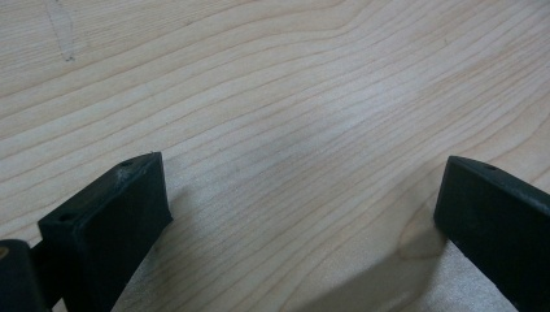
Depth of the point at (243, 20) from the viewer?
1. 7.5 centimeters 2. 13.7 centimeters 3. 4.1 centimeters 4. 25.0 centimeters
2.
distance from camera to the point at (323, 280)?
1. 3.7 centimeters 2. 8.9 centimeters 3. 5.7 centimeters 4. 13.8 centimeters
2.
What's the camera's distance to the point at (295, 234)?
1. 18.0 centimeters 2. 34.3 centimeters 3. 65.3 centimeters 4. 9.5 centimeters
4.
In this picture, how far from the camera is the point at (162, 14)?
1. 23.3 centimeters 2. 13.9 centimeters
2.
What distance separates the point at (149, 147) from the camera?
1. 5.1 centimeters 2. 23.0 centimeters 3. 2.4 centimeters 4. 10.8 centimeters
4.
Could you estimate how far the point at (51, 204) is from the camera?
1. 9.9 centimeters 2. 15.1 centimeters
1.
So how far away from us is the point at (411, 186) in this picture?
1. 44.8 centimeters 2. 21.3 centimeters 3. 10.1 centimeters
3.
